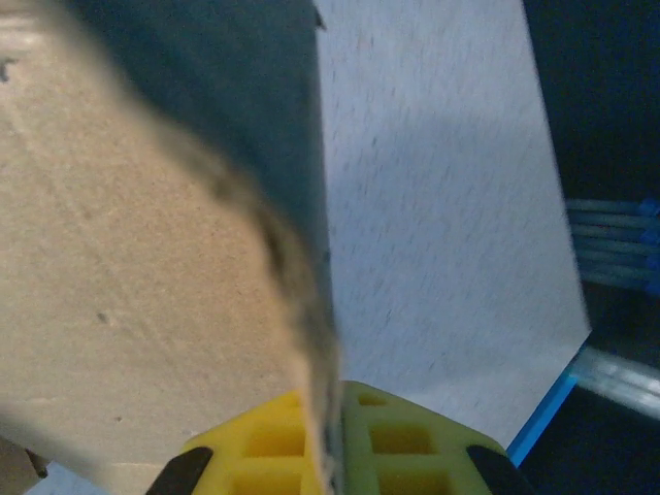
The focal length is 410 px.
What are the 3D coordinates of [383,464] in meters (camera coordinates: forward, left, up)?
(0.059, -0.008, -0.031)

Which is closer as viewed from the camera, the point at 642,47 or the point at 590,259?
the point at 642,47

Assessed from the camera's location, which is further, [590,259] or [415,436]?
[590,259]

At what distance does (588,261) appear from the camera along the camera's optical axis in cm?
50.6

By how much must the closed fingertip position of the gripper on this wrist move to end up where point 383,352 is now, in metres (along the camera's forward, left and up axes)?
(0.260, -0.044, -0.053)

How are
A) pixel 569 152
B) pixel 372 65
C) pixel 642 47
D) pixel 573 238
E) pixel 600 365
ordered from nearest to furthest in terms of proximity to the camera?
pixel 372 65 → pixel 642 47 → pixel 569 152 → pixel 573 238 → pixel 600 365

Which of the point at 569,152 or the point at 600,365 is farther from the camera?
the point at 600,365

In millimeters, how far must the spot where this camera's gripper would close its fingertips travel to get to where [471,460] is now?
40

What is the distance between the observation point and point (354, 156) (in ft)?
0.983

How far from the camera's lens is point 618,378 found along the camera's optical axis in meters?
0.561

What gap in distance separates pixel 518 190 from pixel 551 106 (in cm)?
9.2

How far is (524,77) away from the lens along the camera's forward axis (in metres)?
0.395

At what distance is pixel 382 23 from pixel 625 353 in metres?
0.550

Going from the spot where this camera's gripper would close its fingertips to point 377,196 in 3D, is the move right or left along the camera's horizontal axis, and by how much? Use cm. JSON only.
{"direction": "right", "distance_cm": 3.5}

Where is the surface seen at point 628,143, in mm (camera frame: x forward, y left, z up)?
(385, -286, 104)

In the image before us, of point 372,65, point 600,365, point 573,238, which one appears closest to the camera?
point 372,65

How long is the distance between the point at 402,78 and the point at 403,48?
0.022 metres

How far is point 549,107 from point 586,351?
375 millimetres

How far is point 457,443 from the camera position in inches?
2.47

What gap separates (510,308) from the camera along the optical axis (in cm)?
45.3

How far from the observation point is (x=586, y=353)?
59.1 centimetres

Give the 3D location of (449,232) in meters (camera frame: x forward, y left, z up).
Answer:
(0.373, -0.109, 0.018)

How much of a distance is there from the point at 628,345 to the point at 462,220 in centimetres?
36.1

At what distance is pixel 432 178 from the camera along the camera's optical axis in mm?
349

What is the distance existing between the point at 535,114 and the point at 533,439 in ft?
1.438

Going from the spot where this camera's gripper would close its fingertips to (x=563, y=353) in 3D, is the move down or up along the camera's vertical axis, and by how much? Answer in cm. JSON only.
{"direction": "down", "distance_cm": 10.4}

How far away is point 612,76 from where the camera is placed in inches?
14.18
